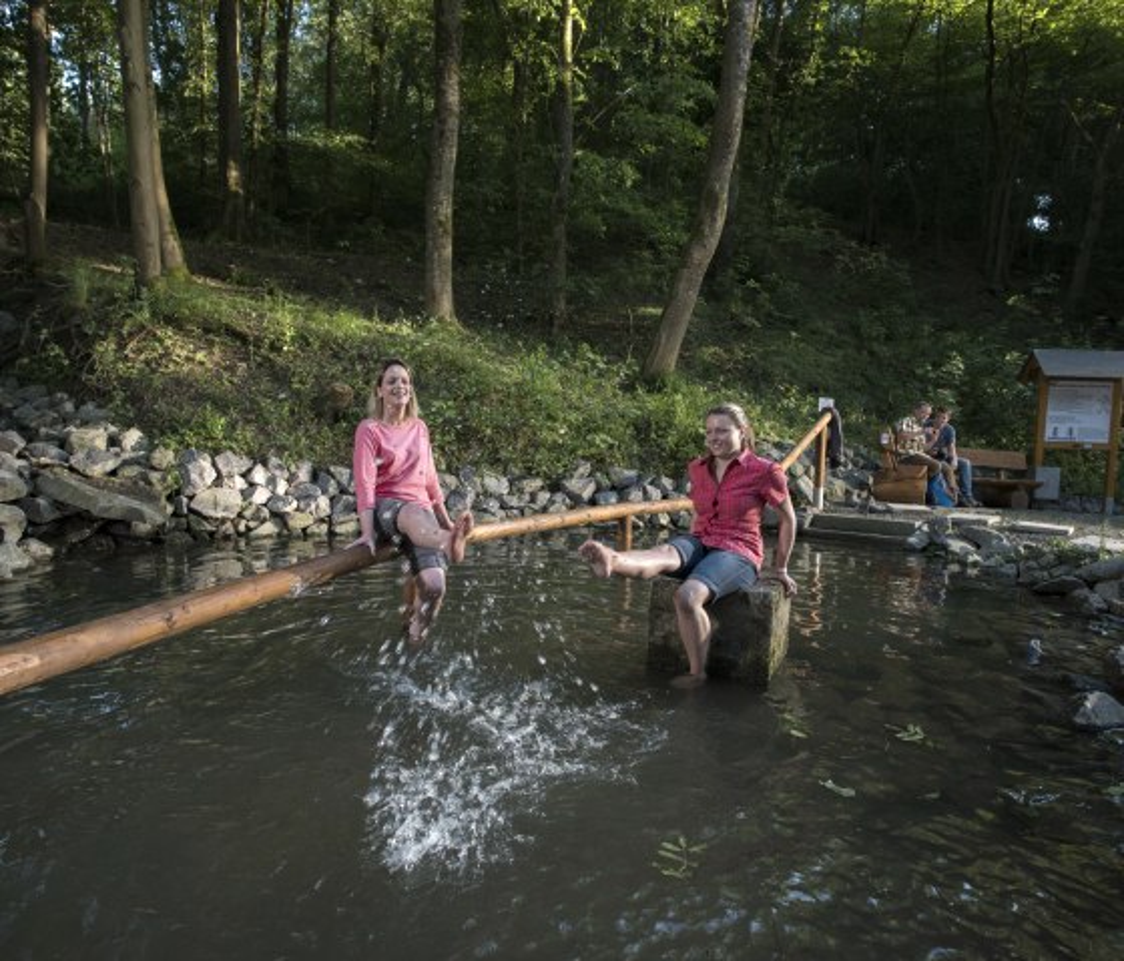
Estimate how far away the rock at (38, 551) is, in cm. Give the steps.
Edges: (20, 541), (52, 559)
Actual size ≈ 38.4 cm
Apparent size = √((52 − 20)² + (559 − 541)²) = 37 px
Focal length ≈ 830 px
Distance = focal length × actual size ÷ apparent size = 830 × 38.4 ÷ 37 = 861.4 cm
